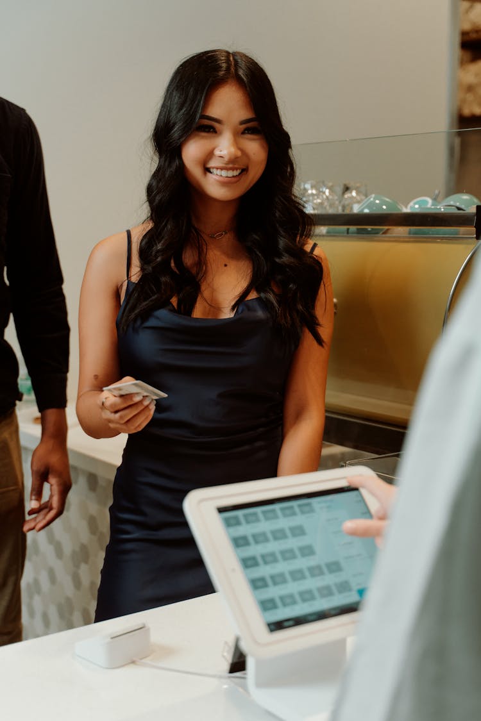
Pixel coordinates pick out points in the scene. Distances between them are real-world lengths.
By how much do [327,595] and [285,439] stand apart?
871 mm

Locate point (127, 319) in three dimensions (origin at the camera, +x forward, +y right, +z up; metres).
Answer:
(1.60, -0.23, 0.08)

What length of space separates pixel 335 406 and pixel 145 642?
110 cm

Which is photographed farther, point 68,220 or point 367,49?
point 367,49

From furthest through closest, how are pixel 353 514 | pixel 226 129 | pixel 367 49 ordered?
pixel 367 49, pixel 226 129, pixel 353 514

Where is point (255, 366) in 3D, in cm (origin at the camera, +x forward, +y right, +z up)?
(160, 3, -1)

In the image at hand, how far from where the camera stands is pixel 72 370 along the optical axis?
9.74 ft

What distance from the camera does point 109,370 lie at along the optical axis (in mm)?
1644

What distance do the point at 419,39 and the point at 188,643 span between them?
128 inches

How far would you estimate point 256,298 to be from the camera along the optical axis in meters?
1.65

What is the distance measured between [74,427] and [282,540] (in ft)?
6.17

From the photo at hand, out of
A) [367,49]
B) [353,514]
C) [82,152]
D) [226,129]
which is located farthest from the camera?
[367,49]

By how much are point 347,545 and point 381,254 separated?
3.63 ft

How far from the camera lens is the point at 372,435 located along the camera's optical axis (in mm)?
1907

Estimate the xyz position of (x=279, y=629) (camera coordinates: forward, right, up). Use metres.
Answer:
(0.77, 0.04, -0.26)

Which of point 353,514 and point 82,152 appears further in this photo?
point 82,152

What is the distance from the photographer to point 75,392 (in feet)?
9.96

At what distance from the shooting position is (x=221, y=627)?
109cm

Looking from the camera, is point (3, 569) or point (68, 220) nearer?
point (3, 569)

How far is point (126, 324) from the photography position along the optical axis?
160 cm

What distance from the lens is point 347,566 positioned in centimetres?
85

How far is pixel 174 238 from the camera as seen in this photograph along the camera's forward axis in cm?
167

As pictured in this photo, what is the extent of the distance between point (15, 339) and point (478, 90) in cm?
238
